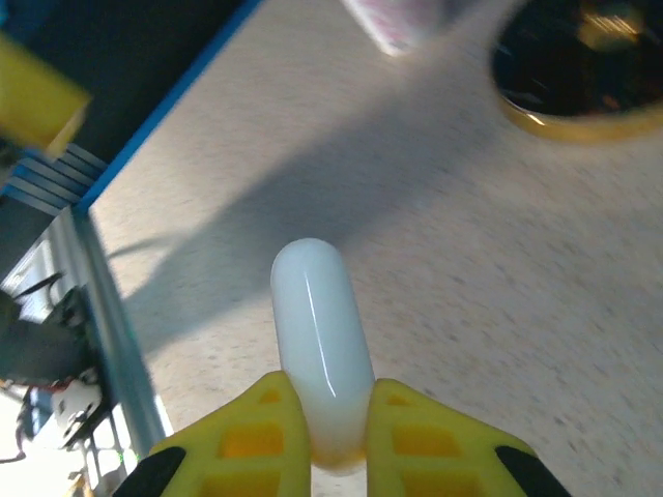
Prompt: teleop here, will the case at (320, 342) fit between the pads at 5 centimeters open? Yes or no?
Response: Yes

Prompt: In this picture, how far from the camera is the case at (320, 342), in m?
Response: About 0.091 meters

